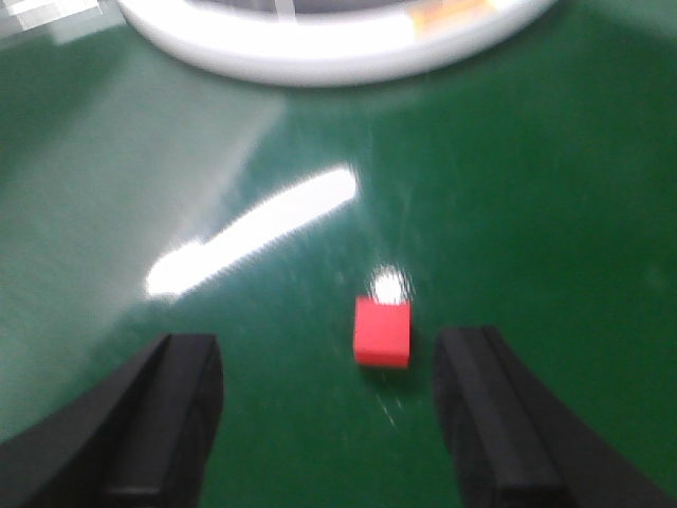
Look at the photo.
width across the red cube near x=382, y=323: 3.4 centimetres
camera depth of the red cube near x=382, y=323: 33.8 centimetres
